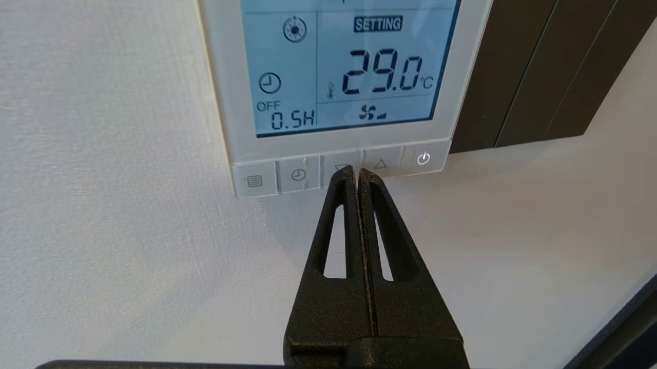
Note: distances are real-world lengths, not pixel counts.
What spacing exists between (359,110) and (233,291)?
12.4cm

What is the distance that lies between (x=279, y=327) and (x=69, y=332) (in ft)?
0.363

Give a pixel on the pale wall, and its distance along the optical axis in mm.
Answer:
(102, 154), 119 mm

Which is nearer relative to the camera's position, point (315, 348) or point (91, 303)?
point (315, 348)

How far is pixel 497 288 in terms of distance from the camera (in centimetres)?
26.3

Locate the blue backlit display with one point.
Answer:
[339,77]

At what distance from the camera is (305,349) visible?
2.65 inches

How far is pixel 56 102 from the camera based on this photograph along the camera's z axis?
105 mm

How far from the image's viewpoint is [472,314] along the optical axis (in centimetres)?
27.5

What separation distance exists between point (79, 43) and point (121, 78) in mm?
13

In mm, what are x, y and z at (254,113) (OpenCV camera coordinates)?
(-24, -25, 106)

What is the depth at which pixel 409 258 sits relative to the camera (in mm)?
91

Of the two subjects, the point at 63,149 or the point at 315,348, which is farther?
the point at 63,149

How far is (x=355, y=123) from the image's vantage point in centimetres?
12.0

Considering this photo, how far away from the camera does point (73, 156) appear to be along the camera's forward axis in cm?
11.6

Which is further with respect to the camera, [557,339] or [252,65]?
[557,339]

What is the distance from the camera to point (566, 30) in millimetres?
127

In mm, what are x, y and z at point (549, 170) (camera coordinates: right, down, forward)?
(130, -12, 195)

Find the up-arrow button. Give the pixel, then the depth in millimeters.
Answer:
[379, 164], 132 millimeters

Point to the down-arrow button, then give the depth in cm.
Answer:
[335,167], 12.7 cm

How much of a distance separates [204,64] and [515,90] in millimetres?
123
